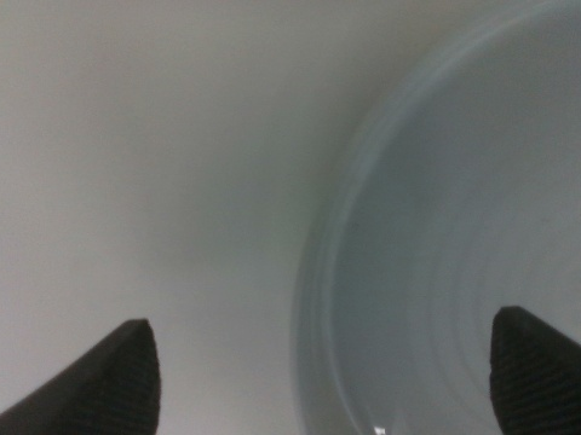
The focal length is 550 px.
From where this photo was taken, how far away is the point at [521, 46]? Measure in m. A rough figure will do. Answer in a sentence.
The z-distance from the camera to the point at [521, 46] is 0.13 m.
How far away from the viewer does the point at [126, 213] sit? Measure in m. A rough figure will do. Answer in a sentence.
In camera coordinates, the point at [126, 213] has a depth of 0.13 m.
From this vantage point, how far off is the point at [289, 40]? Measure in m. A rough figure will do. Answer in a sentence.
From where the picture was taken, the point at [289, 40] is about 0.12 m away.
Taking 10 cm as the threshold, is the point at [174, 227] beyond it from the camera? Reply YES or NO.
YES.
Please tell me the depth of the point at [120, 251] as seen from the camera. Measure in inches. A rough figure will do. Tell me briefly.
The point at [120, 251] is at a depth of 5 in.
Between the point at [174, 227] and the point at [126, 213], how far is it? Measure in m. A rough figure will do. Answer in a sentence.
In the real scene, the point at [126, 213] and the point at [174, 227] are separated by 0.01 m, point to point.
